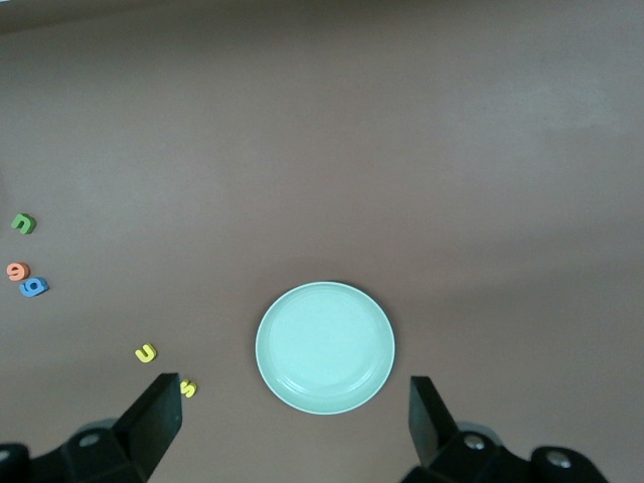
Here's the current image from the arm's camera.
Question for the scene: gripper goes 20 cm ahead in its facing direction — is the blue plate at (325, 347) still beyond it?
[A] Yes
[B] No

[A]

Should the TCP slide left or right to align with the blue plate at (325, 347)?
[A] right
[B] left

[A]

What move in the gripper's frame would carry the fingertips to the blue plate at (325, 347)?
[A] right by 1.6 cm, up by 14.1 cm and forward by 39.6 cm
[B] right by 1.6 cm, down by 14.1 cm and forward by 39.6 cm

[B]

